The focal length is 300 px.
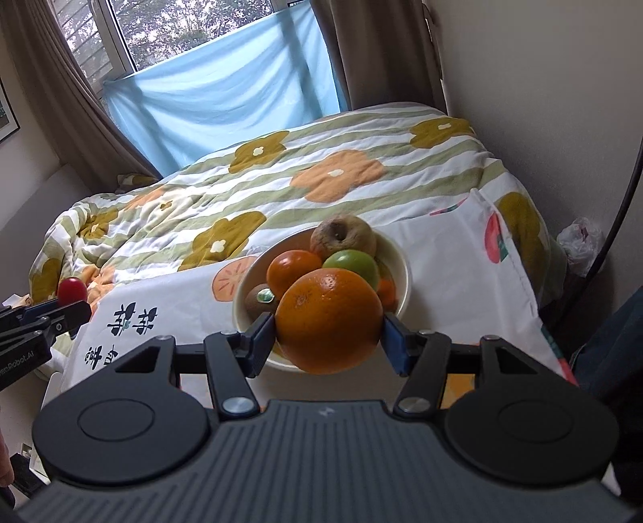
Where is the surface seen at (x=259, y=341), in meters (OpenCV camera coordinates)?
(-0.025, 0.036, 0.110)

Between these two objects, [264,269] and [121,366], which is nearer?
[121,366]

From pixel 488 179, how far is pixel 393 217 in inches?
10.61

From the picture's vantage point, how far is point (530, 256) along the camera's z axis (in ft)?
1.67

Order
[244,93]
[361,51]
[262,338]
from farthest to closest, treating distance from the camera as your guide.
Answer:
[244,93]
[361,51]
[262,338]

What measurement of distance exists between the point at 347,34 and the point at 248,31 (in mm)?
520

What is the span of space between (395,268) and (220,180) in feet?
3.33

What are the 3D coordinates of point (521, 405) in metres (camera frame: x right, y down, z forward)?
(0.043, 0.035, 0.048)

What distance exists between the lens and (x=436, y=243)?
358 mm

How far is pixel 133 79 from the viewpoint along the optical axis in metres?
1.24

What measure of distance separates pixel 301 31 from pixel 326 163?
0.88 m

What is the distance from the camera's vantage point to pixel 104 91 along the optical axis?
48.32 inches

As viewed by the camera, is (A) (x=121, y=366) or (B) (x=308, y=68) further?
(B) (x=308, y=68)

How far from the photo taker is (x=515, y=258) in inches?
10.09

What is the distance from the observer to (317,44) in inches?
50.86

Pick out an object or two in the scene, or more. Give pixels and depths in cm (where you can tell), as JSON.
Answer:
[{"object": "bowl", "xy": [402, 258], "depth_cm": 31.2}, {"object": "white cloth", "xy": [442, 258], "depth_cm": 33.7}, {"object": "tomato", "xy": [71, 291]}]

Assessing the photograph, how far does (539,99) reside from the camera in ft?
2.02

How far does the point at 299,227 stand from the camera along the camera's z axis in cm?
76.0
